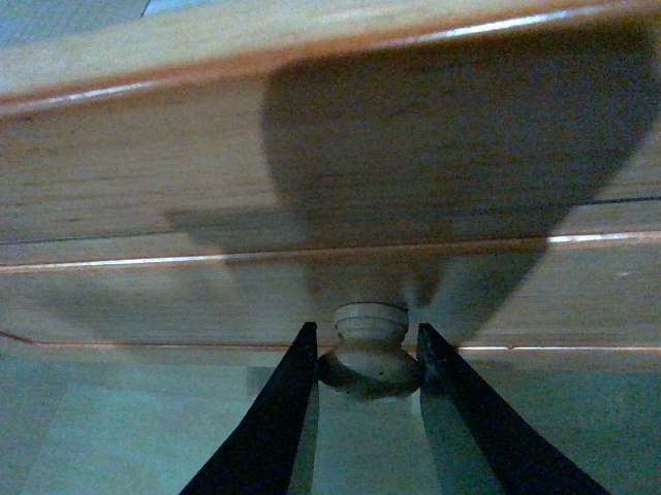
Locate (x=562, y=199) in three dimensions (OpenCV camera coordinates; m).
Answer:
(0.035, -0.008, 0.062)

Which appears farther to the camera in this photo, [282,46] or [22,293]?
[22,293]

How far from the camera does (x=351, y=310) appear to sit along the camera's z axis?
0.313ft

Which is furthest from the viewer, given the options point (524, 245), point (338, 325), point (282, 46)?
point (338, 325)

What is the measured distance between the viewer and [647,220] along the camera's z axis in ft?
0.209

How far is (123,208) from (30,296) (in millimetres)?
69

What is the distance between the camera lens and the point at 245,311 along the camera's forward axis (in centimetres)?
10.8

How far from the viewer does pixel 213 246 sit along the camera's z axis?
0.082 m

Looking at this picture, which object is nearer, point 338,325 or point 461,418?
point 461,418

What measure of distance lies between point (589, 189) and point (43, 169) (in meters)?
0.081

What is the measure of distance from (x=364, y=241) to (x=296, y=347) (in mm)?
24

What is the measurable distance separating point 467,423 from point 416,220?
36 millimetres

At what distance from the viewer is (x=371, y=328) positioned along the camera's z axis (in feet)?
0.301

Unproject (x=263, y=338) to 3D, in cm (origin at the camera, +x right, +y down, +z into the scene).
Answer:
(-2.0, 2.6, 12.5)

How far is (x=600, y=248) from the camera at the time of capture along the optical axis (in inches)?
2.71

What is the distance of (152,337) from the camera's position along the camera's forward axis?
0.142 meters

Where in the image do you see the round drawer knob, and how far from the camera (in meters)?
(368, 345), 0.088 meters

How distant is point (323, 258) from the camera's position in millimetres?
82
